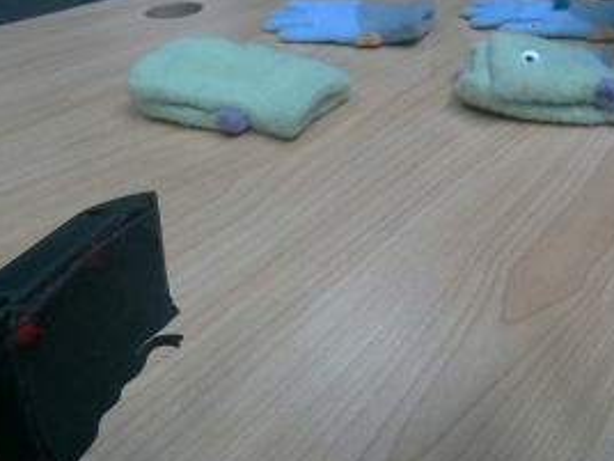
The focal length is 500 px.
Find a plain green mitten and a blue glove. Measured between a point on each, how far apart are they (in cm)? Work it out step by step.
Plain green mitten: at (221, 86), depth ≈ 26.3 cm
Blue glove: at (344, 19), depth ≈ 37.3 cm
Gap across the image ≈ 9.7 cm
Depth gap = 37.3 − 26.3 = 11.0 cm
Total distance = √(gap across the image² + depth gap²) = √(9.7² + 11.0²) = 14.7 cm
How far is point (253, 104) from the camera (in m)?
0.253
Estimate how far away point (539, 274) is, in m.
0.176
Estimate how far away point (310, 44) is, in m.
0.360
